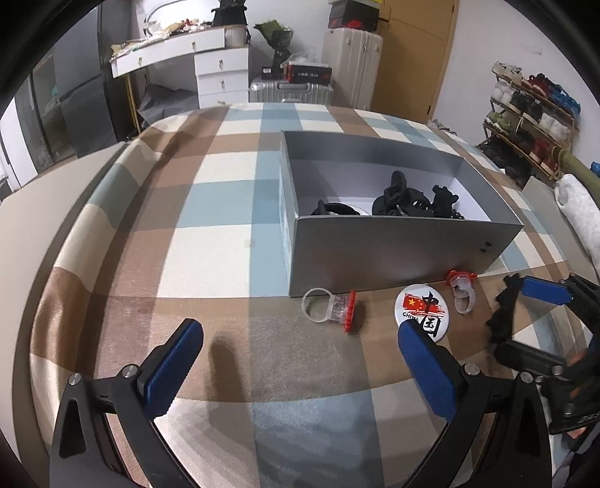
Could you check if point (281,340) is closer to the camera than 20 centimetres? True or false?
True

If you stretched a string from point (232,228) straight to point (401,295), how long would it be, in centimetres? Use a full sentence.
Point (232,228) and point (401,295) are 13.0 centimetres apart.

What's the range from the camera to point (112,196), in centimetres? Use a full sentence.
Point (112,196) has a depth from the camera of 14.9 centimetres.

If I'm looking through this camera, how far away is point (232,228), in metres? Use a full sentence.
Point (232,228) is at a depth of 0.170 metres.

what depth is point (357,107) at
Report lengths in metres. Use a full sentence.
From the lens, point (357,107) is about 1.282 metres away.

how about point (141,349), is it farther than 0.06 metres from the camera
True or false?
True

